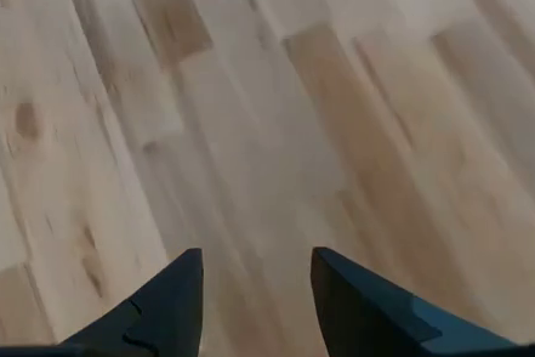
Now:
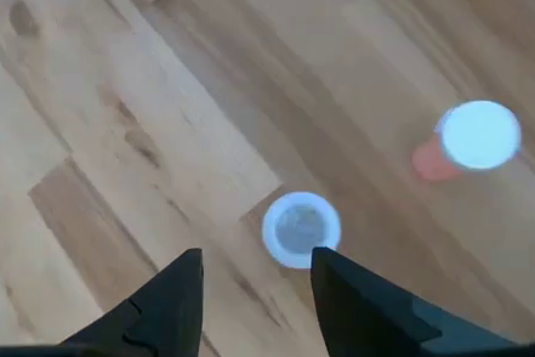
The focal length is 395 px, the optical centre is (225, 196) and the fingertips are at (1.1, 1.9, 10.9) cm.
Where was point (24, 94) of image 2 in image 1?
[6, 188]
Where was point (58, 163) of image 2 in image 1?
[16, 263]
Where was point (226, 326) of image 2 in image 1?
out of view
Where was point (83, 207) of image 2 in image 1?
[25, 312]
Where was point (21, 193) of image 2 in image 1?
out of view
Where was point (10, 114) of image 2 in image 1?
out of view
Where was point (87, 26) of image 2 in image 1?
[80, 147]
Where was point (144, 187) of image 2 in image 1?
[84, 312]
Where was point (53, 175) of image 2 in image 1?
[9, 273]
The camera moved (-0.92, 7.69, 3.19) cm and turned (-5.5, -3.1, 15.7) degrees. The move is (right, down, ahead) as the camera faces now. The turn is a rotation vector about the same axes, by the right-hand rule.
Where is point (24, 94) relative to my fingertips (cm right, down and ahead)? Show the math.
In image 1: (6, 188)
Lens distortion: small
Without the rotation = (6, 188) rotated by (5.5, 3.1, -15.7) degrees = (34, 206)
Shift in y = 206 - 94 = 112 px
Pixels from centre = 206 - 196 = 10 px
Depth = (focal length · move down - pixels from centre · move ahead) / shift = (395 · 7.69 - 10 · 3.19) / 112 = (3037.55 - 31.9) / 112 = 3005.65 / 112 = 26.8 cm
Right of the camera = (x - centre x) · depth / focal length = (24 - 225) · 26.8 / 395 = -13.6 cm
Down from the camera = (y - centre y) · depth / focal length = (94 - 196) · 26.8 / 395 = -6.9 cm
From the fingertips = (right, down, depth) - fingertips = (-13.6, -6.9, 26.8) - (1.1, 1.9, 10.9) = (-14.7, -8.8, 15.9) cm
If I closed now, would that point be between the fingertips? no
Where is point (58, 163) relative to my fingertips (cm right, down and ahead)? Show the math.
In image 1: (16, 263)
Lens distortion: small
Without the rotation = (16, 263) rotated by (5.5, 3.1, -15.7) degrees = (65, 272)
Shift in y = 272 - 163 = 109 px
Pixels from centre = 272 - 196 = 76 px
Depth = (focal length · move down - pixels from centre · move ahead) / shift = (395 · 7.69 - 76 · 3.19) / 109 = (3037.55 - 242.44) / 109 = 2795.11 / 109 = 25.6 cm
Right of the camera = (x - centre x) · depth / focal length = (58 - 225) · 25.6 / 395 = -10.8 cm
Down from the camera = (y - centre y) · depth / focal length = (163 - 196) · 25.6 / 395 = -2.1 cm
From the fingertips = (right, down, depth) - fingertips = (-10.8, -2.1, 25.6) - (1.1, 1.9, 10.9) = (-11.9, -4.0, 14.7) cm
If I closed now, would that point be between the fingertips? no
